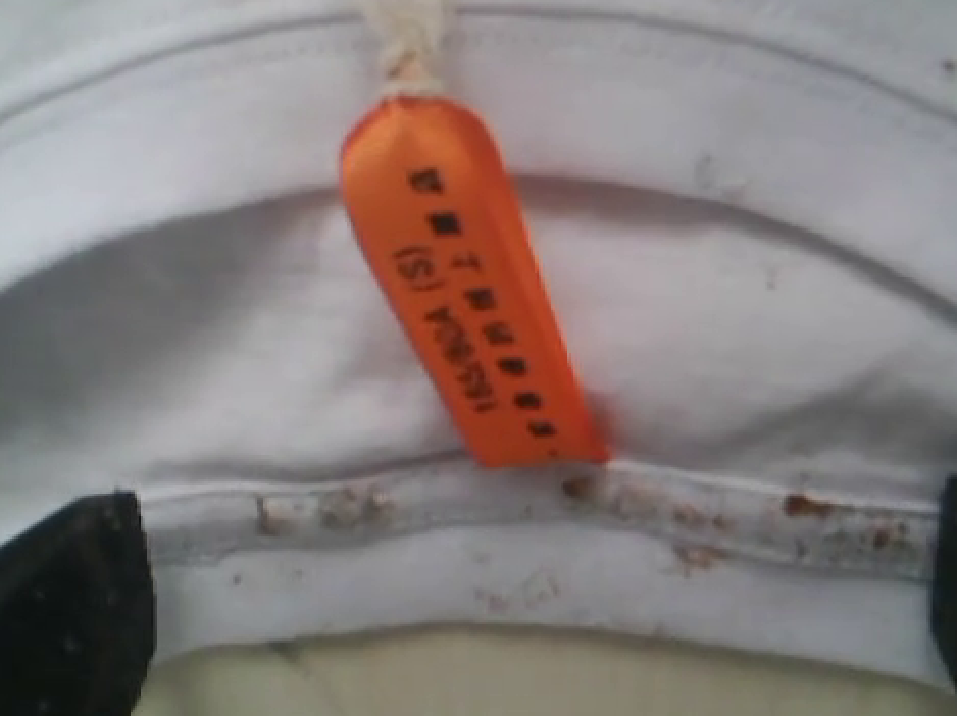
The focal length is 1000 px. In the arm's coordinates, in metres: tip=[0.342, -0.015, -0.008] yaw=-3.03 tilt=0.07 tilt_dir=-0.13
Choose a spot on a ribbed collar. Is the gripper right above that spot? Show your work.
Ribbed collar: at (556, 561)
Spot straight below the gripper: (548, 520)
Gap right in the picture ≈ 0.000 m
Gap up in the picture ≈ -0.006 m
Picture right, in the arm's axes = (cos(yaw), sin(yaw)) = (cos(-3.03), sin(-3.03)) = (-0.994, -0.111)
Picture up, in the arm's axes = (-sin(yaw), cos(yaw)) = (0.111, -0.994)
Move = gap right × picture right + gap up × picture up = 0.000 × (-0.994, -0.111) + (-0.006) × (0.111, -0.994) = (-0.001, 0.006) m
Target = tip + move = (0.342, -0.015) + (-0.001, 0.006) = (0.341, -0.009) m
Length of the move = √((-0.001)² + 0.006²) = 0.006 m
Lined up (within 0.02 m)? 0.006 < 0.02, so yes
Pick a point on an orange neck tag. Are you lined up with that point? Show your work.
Orange neck tag: at (470, 284)
Spot straight below the gripper: (548, 520)
Gap right in the picture ≈ -0.008 m
Gap up in the picture ≈ 0.037 m
Picture right, in the arm's axes = (cos(yaw), sin(yaw)) = (cos(-3.03), sin(-3.03)) = (-0.994, -0.111)
Picture up, in the arm's axes = (-sin(yaw), cos(yaw)) = (0.111, -0.994)
Move = gap right × picture right + gap up × picture up = -0.008 × (-0.994, -0.111) + 0.037 × (0.111, -0.994) = (0.012, -0.036) m
Target = tip + move = (0.342, -0.015) + (0.012, -0.036) = (0.354, -0.051) m
Length of the move = √(0.012² + (-0.036)²) = 0.038 m
Lined up (within 0.02 m)? 0.038 ≥ 0.02, so no
